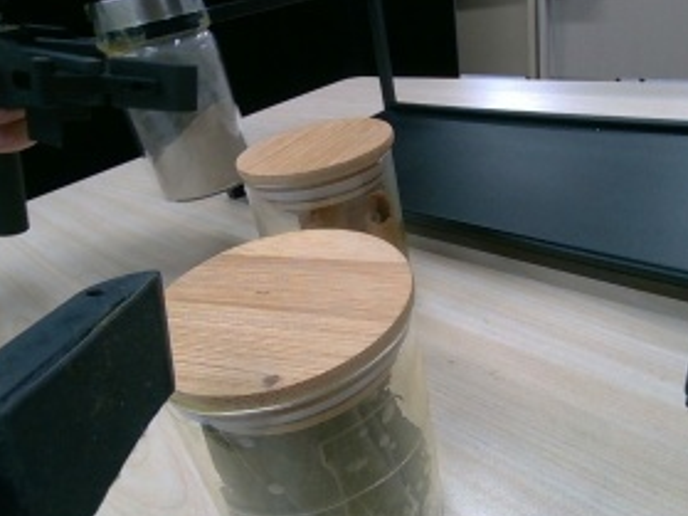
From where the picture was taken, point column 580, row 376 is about 229 mm away.
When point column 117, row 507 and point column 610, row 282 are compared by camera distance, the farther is point column 610, row 282.
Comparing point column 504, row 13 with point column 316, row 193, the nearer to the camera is point column 316, row 193.
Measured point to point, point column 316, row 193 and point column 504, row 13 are 2204 mm apart.
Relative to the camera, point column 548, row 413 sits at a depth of 216 mm.
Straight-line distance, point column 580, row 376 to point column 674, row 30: 1930 mm.
